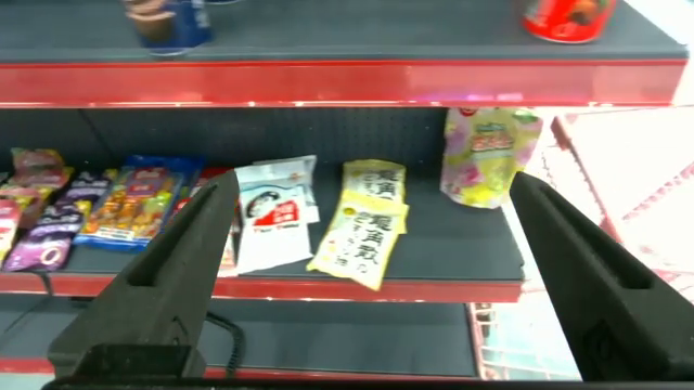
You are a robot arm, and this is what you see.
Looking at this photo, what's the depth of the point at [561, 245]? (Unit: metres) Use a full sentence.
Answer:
The point at [561, 245] lies at roughly 0.095 m from the camera.
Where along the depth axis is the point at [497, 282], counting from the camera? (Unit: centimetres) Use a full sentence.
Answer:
The z-distance from the camera to the point at [497, 282] is 62.1 cm.
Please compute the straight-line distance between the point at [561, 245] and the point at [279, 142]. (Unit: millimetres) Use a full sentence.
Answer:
The direct distance between the point at [561, 245] and the point at [279, 142] works out to 730 mm.
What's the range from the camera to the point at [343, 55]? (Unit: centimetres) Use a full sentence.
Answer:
The camera sees the point at [343, 55] at a depth of 31.3 cm.
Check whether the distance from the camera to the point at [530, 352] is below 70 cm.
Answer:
no
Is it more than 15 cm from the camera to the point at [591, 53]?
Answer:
yes
